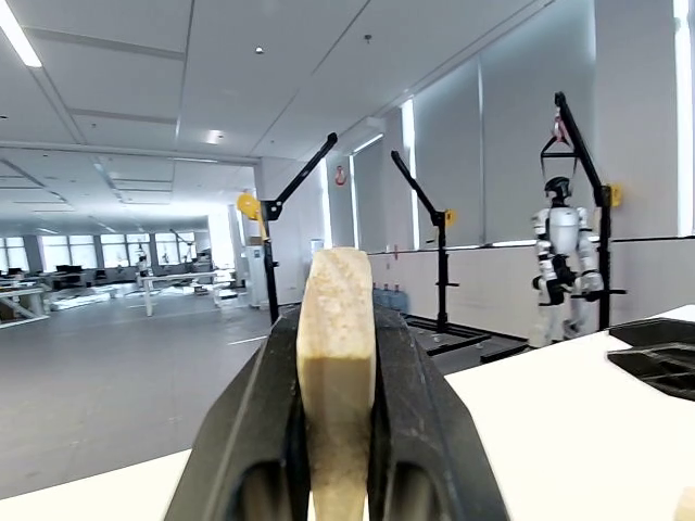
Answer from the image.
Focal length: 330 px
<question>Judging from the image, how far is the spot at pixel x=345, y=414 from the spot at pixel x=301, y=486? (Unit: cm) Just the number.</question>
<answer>1.5</answer>
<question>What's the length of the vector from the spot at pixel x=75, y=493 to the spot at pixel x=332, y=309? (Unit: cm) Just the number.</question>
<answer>47.2</answer>
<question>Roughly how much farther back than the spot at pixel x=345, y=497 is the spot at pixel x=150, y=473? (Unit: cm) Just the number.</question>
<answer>31.7</answer>
